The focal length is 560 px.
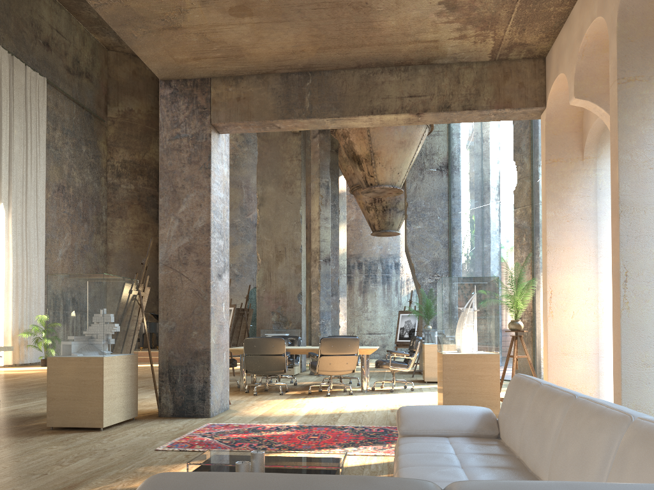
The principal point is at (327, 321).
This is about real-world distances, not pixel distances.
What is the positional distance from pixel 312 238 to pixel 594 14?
8.39 m

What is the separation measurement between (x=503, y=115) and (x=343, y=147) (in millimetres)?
5120

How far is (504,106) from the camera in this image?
19.6 feet

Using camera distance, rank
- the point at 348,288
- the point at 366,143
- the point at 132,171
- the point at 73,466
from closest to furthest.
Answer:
the point at 73,466, the point at 366,143, the point at 348,288, the point at 132,171

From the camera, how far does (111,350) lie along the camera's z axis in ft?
178

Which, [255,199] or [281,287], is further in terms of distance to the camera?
[255,199]

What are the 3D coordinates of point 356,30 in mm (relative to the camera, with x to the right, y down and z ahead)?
(278, -2783, 5371)

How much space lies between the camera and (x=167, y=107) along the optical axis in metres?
6.42

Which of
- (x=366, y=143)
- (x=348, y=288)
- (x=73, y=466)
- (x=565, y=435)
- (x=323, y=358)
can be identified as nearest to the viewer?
(x=565, y=435)

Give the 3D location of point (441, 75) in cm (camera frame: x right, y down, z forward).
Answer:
(124, -264, 605)

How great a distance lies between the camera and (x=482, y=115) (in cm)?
613

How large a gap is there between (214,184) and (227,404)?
2.65 m

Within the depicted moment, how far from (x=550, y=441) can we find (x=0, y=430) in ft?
17.4

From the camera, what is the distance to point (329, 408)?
702 cm

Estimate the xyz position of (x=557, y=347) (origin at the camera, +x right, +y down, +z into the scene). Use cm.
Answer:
(242, 28, 591)

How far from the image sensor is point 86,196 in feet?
64.2

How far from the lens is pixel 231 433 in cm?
527

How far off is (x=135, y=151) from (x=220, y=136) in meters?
16.6

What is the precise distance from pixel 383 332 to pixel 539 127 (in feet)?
31.1

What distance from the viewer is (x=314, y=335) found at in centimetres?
1240

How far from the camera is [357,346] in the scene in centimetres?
840

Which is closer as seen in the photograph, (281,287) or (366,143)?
(366,143)
